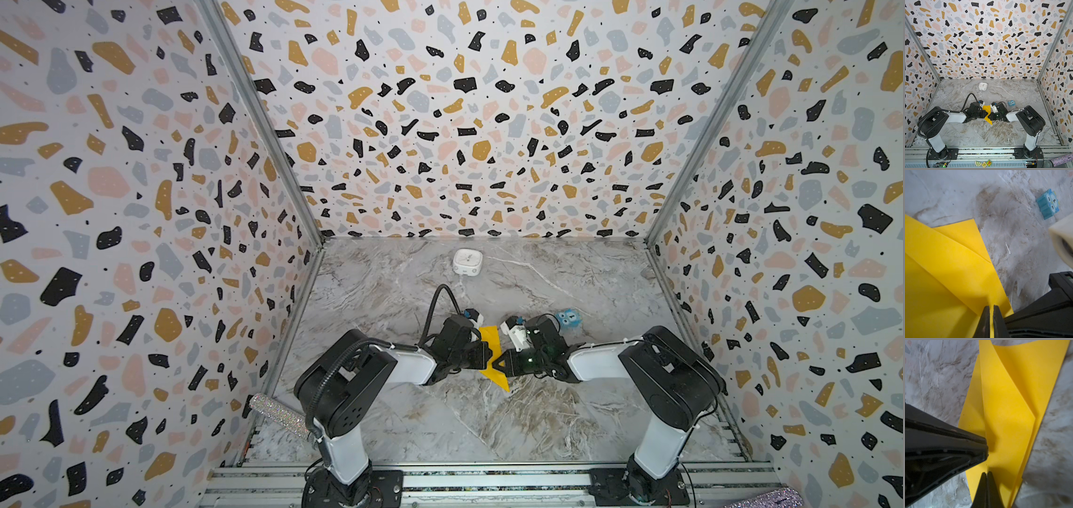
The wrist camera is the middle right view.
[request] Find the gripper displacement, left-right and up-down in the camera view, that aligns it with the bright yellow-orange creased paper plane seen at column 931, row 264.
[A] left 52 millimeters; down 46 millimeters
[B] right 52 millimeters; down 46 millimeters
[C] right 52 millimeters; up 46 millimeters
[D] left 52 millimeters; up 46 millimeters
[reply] [D]
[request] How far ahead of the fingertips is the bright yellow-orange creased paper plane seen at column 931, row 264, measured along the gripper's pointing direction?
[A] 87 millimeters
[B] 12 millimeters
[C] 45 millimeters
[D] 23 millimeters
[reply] [B]
